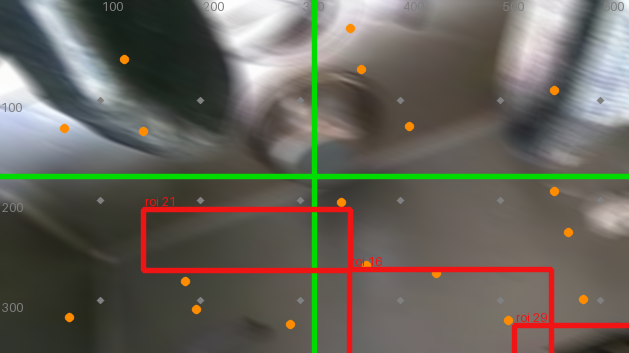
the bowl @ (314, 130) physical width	109 mm.
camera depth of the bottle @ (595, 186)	503 mm.
